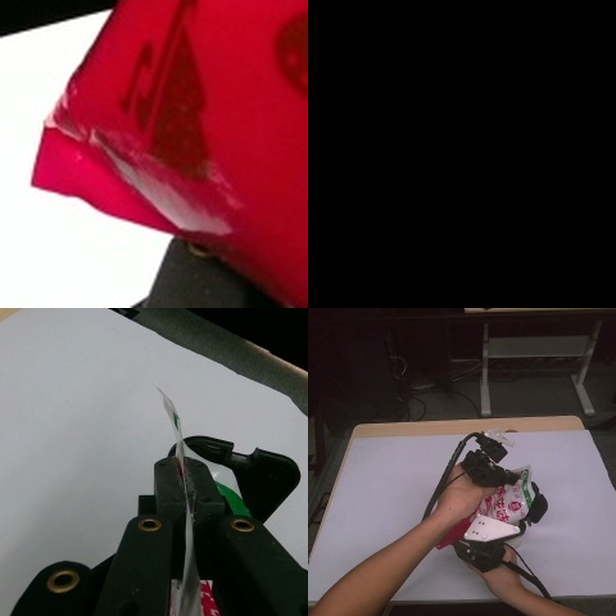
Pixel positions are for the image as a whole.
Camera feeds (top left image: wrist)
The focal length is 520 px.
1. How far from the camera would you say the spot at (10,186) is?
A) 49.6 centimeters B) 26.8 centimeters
B
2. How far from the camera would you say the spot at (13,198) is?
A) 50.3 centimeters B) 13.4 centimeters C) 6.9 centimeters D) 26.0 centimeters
D
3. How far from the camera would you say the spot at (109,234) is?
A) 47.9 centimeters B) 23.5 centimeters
B
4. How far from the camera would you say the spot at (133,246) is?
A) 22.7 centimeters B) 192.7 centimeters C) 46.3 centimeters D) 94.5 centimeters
A
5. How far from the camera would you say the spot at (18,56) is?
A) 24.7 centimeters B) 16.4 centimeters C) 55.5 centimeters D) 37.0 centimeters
D
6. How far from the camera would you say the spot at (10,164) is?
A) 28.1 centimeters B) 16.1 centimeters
A
